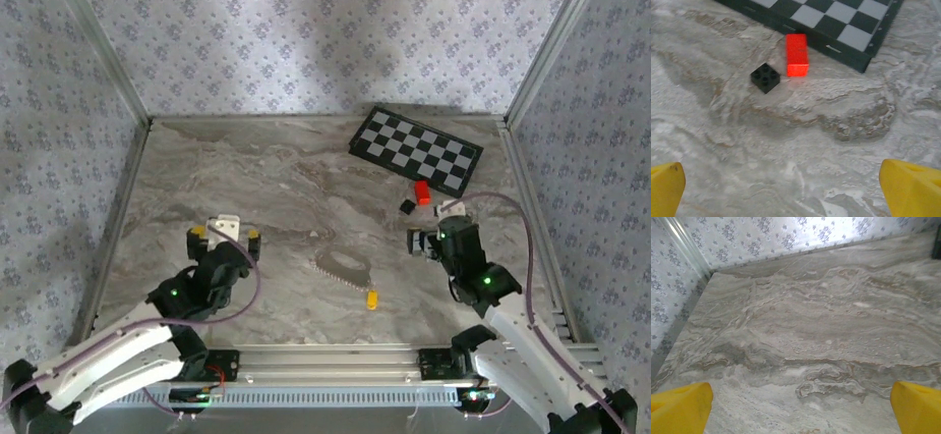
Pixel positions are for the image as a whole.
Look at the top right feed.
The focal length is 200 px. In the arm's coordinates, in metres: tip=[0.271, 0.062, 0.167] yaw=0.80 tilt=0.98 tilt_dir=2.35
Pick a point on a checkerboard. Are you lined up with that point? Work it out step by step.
Checkerboard: at (820, 10)
Going straight down, the gripper lands at: (778, 195)
Offset right in the image ≈ 0.069 m
Offset up in the image ≈ 0.262 m
Image right, in the arm's axes = (cos(yaw), sin(yaw)) = (cos(0.80), sin(0.80)) = (0.697, 0.717)
Image up, in the arm's axes = (-sin(yaw), cos(yaw)) = (-0.717, 0.697)
Move = offset right · image right + offset up · image up = 0.069 · (0.697, 0.717) + 0.262 · (-0.717, 0.697) = (-0.140, 0.232) m
Goal = tip + move = (0.271, 0.062) + (-0.140, 0.232) = (0.131, 0.294) m
Length of the move = √((-0.140)² + 0.232²) = 0.271 m
Lined up (within 0.02 m)? 0.271 ≥ 0.02, so no
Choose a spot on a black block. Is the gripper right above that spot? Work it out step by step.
Black block: at (765, 77)
Going straight down, the gripper lands at: (778, 195)
Offset right in the image ≈ -0.018 m
Offset up in the image ≈ 0.147 m
Image right, in the arm's axes = (cos(yaw), sin(yaw)) = (cos(0.80), sin(0.80)) = (0.697, 0.717)
Image up, in the arm's axes = (-sin(yaw), cos(yaw)) = (-0.717, 0.697)
Move = offset right · image right + offset up · image up = -0.018 · (0.697, 0.717) + 0.147 · (-0.717, 0.697) = (-0.118, 0.090) m
Goal = tip + move = (0.271, 0.062) + (-0.118, 0.090) = (0.153, 0.152) m
Length of the move = √((-0.118)² + 0.090²) = 0.148 m
Lined up (within 0.02 m)? 0.148 ≥ 0.02, so no
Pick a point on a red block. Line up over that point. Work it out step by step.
Red block: at (797, 54)
Going straight down, the gripper lands at: (778, 195)
Offset right in the image ≈ 0.027 m
Offset up in the image ≈ 0.180 m
Image right, in the arm's axes = (cos(yaw), sin(yaw)) = (cos(0.80), sin(0.80)) = (0.697, 0.717)
Image up, in the arm's axes = (-sin(yaw), cos(yaw)) = (-0.717, 0.697)
Move = offset right · image right + offset up · image up = 0.027 · (0.697, 0.717) + 0.180 · (-0.717, 0.697) = (-0.110, 0.145) m
Goal = tip + move = (0.271, 0.062) + (-0.110, 0.145) = (0.161, 0.207) m
Length of the move = √((-0.110)² + 0.145²) = 0.182 m
Already lined up (within 0.02 m)? 0.182 ≥ 0.02, so no
